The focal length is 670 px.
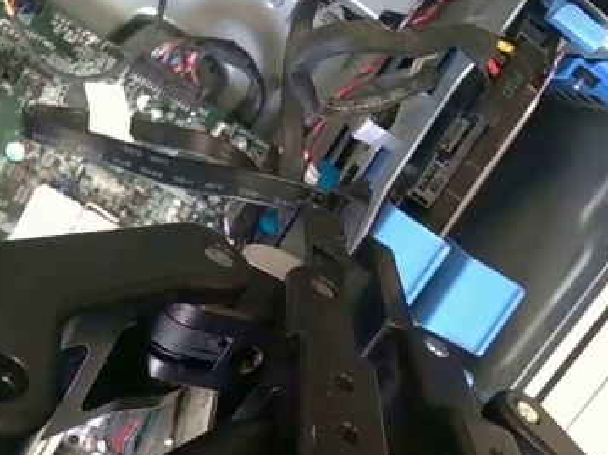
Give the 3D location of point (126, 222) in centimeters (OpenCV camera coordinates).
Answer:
(-8.5, -0.2, 32.4)

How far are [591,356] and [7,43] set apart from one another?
350 mm

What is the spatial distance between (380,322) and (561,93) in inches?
7.22

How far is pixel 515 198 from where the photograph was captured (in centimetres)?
27.9

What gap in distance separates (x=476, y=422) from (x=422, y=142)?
12.4 cm

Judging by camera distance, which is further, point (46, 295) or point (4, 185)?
point (4, 185)

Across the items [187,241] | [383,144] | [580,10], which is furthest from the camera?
[383,144]

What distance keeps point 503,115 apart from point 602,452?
29.8cm

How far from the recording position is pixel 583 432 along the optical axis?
15.78 inches

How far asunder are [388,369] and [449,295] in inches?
3.59

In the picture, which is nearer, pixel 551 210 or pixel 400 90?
pixel 400 90

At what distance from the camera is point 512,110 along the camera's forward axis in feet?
0.651

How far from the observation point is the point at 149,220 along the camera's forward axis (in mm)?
325

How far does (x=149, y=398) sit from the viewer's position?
11.3cm

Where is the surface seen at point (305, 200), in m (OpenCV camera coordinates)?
(0.000, -0.006, 0.158)

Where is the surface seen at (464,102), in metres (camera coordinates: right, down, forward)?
(0.046, -0.036, 0.195)

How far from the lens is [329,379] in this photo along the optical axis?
9.2 cm

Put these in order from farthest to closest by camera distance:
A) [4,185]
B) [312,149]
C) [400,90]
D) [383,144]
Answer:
[4,185], [312,149], [383,144], [400,90]

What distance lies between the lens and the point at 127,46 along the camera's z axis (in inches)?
12.25

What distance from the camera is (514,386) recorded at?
0.209m

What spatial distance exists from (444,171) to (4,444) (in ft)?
0.519

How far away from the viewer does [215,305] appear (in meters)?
0.107

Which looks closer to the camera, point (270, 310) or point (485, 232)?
point (270, 310)
